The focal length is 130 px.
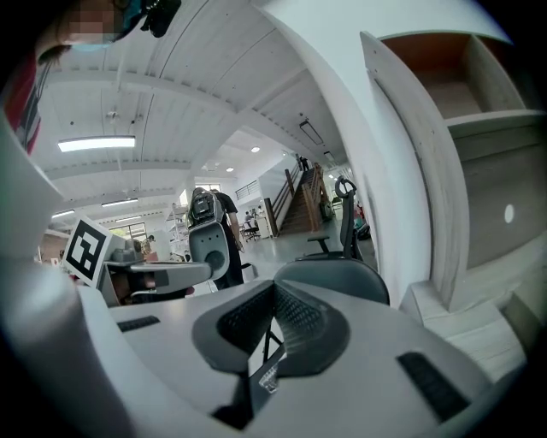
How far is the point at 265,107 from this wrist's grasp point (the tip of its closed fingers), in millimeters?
2650

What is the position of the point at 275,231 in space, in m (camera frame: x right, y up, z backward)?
(0.031, -0.452, -3.914)

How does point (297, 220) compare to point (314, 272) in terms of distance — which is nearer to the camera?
point (314, 272)

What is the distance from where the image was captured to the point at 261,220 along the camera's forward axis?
13.610 feet

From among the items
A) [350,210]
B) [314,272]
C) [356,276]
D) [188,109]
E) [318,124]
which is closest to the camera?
[356,276]

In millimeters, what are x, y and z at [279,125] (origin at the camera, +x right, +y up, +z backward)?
(96, 1973, -2453)

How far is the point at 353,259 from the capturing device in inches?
13.86

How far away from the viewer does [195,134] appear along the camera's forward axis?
6.541 feet

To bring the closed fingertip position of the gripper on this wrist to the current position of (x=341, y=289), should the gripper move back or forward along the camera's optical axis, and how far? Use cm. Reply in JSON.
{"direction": "forward", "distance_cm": 23.1}

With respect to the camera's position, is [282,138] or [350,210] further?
[282,138]

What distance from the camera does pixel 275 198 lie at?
4.345 metres

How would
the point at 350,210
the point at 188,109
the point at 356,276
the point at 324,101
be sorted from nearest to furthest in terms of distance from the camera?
the point at 356,276 < the point at 350,210 < the point at 188,109 < the point at 324,101

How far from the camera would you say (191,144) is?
7.241ft

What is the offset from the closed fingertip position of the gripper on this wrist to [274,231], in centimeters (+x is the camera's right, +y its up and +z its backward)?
(1.2, -39.8, -379.8)

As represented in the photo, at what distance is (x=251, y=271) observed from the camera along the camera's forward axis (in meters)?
2.055

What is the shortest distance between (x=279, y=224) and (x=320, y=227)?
1.380 metres

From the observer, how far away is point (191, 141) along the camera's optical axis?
7.022 ft

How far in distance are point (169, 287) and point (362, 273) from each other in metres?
0.434

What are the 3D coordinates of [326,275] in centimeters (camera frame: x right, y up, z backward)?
(16.8, -19.1, -38.6)

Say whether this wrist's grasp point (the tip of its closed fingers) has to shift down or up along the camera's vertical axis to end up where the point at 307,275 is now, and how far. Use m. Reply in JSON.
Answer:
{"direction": "down", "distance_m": 0.154}

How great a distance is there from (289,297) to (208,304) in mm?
54

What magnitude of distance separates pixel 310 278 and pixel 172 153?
337.7cm

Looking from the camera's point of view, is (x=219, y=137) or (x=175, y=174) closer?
(x=219, y=137)

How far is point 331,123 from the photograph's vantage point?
256.6 centimetres

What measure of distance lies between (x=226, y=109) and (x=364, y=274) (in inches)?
92.48

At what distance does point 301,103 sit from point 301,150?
173.0 centimetres

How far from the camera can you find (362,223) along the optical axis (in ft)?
6.207
